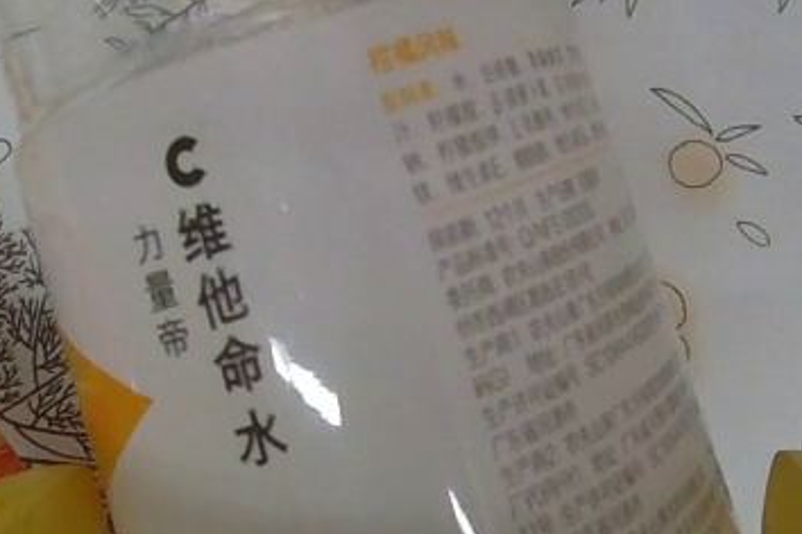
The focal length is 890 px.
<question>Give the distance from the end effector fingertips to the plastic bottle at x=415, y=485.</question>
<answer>2.3 cm</answer>
